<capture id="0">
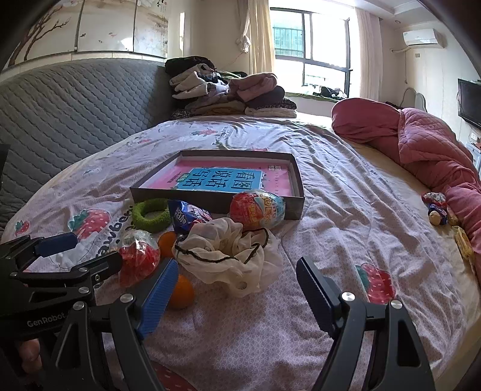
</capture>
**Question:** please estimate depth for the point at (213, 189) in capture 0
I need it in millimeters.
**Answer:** 335 mm

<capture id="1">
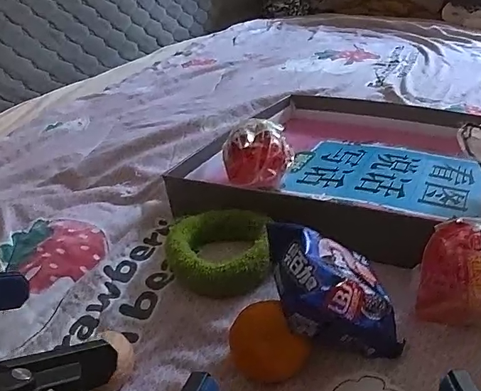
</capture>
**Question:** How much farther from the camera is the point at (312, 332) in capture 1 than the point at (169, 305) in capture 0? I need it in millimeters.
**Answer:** 31 mm

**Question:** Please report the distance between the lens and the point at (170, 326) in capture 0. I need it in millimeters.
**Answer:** 138 mm

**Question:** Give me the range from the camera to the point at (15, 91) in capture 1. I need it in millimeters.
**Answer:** 765 mm

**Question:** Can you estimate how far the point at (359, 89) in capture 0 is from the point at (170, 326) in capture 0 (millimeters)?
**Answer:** 3299 mm

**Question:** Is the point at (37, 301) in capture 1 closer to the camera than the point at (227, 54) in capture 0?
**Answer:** yes

